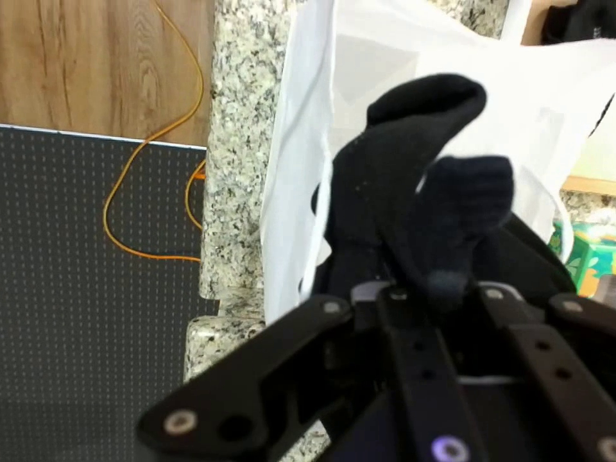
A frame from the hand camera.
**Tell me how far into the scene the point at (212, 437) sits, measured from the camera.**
8 cm

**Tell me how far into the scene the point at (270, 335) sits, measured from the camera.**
11 cm

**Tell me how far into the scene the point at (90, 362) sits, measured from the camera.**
155 cm

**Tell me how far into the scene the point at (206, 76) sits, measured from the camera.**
131 cm

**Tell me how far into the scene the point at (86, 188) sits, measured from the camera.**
137 cm

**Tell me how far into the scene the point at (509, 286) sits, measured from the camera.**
13 cm

